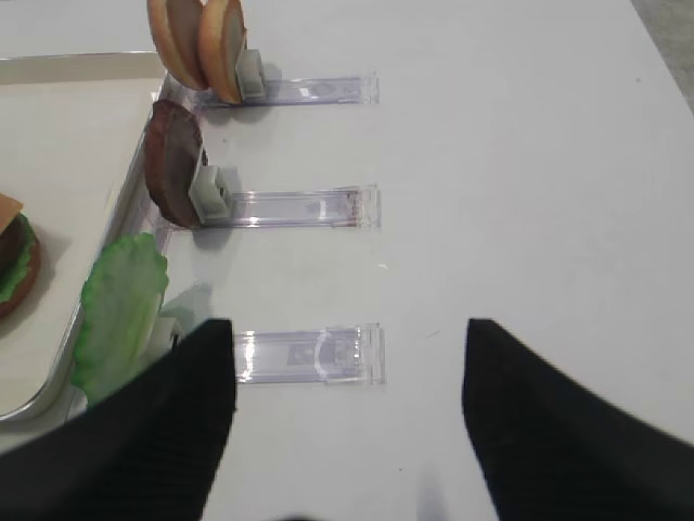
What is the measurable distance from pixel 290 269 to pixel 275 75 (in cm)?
22.1

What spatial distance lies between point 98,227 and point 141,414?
32.8 cm

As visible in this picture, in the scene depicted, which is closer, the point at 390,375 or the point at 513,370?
the point at 513,370

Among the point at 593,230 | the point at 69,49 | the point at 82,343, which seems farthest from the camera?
the point at 69,49

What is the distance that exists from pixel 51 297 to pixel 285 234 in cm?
15.2

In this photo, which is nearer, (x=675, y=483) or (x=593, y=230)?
(x=675, y=483)

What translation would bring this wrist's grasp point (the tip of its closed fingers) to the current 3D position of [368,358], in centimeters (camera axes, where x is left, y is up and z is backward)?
(-1.1, -4.2, -18.7)

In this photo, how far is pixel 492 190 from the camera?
0.39m

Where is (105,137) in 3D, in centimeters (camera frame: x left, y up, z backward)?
(19.8, 8.6, -43.1)

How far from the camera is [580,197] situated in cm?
39.0

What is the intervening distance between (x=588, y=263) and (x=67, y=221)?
35.7 centimetres

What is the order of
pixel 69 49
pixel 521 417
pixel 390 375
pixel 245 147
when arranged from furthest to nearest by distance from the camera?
pixel 69 49 → pixel 245 147 → pixel 390 375 → pixel 521 417

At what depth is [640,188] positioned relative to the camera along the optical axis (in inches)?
15.53

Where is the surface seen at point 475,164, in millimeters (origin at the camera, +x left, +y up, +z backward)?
(-97, 62, -412)

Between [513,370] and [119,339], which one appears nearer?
[513,370]

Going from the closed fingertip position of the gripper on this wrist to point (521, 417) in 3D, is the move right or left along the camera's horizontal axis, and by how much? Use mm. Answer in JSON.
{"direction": "right", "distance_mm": 29}

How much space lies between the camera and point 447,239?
0.36 metres

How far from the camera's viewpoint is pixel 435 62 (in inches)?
19.45

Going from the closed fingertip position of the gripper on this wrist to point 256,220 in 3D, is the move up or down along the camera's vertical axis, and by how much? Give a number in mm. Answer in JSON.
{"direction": "up", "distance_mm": 42}

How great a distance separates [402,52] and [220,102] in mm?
178

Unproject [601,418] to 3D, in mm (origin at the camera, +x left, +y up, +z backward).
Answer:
(-37, -26, -79)

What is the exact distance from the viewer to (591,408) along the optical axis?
8.2cm

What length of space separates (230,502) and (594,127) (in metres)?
0.38

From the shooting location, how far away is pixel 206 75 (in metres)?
0.41

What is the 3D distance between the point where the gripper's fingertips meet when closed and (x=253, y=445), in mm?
183

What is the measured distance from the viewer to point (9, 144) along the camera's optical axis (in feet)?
1.38

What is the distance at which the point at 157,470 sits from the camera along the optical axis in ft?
0.25
